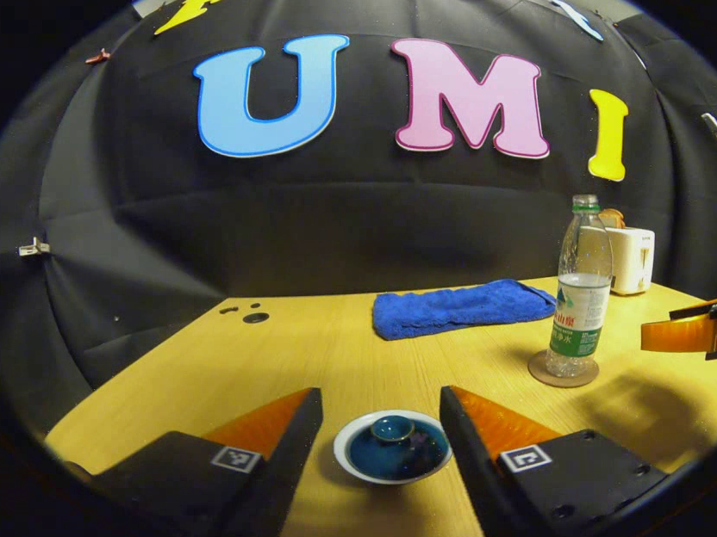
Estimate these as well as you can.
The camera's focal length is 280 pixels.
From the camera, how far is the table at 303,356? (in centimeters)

Its depth is about 36.9 centimetres.

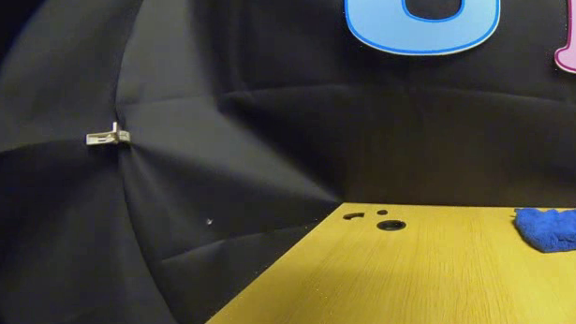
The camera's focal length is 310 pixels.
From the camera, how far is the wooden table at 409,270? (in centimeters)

Its depth is about 35.0 centimetres.

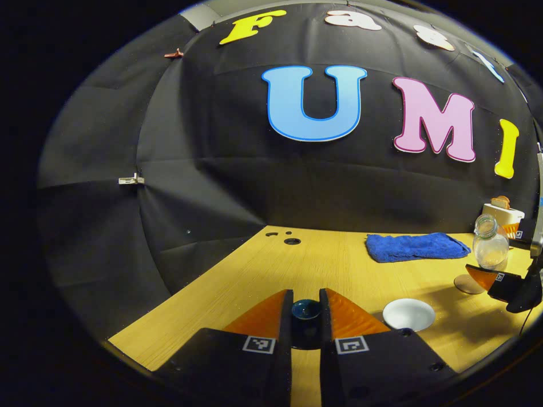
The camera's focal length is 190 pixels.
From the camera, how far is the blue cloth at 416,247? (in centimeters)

Its depth is about 39.3 centimetres.

